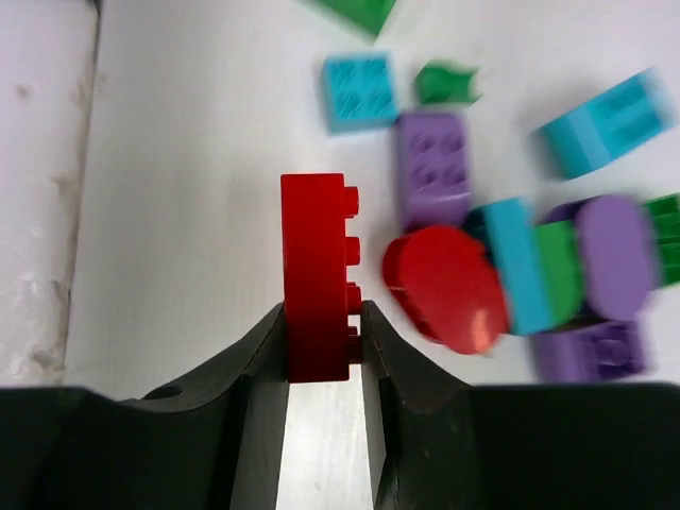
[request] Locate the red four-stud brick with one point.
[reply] 317,276
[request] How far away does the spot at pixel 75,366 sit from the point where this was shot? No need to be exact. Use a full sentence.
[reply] The distance from the camera to the spot at pixel 75,366 is 8 in.
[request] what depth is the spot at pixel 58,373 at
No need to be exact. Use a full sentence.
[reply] The spot at pixel 58,373 is at a depth of 7 in.
